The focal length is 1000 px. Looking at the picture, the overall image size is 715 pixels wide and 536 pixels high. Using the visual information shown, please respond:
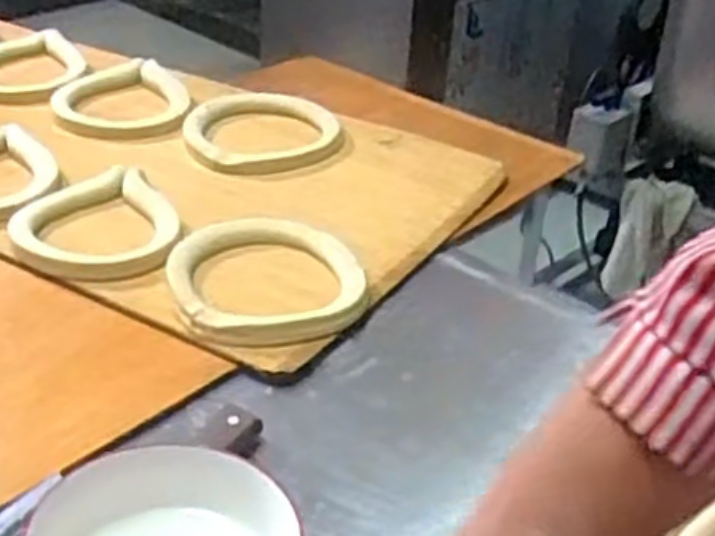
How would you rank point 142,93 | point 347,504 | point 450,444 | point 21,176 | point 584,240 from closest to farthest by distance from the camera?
point 347,504
point 450,444
point 21,176
point 142,93
point 584,240

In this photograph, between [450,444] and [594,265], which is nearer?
[450,444]

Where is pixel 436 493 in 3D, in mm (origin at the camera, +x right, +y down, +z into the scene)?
(51, 145, 643)

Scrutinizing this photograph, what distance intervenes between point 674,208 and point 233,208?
1.233 metres

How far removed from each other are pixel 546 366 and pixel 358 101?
1.667 feet

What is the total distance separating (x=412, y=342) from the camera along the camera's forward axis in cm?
77.1

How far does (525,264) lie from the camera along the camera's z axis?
2.383 meters

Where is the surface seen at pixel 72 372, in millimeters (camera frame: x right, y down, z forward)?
(-206, 75, 710)

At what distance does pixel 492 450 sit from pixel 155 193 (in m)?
0.420

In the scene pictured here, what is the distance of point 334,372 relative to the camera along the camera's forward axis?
0.732m

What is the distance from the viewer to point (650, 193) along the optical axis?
1925 millimetres

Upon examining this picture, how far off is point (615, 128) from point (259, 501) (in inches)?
60.96

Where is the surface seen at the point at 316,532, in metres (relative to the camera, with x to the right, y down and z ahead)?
(-0.024, 0.158, 0.594)

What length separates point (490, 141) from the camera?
1.071 meters

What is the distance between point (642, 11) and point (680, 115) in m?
0.234

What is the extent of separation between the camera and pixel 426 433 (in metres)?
0.693

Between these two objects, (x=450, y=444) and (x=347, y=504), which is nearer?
(x=347, y=504)

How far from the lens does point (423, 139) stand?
105.7 centimetres

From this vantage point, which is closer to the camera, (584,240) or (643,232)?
(643,232)

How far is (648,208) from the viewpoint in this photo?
1923 millimetres

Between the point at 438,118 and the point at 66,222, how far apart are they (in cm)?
42.4

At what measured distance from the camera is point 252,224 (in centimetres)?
87.5

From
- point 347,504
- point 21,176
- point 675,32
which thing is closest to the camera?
point 347,504
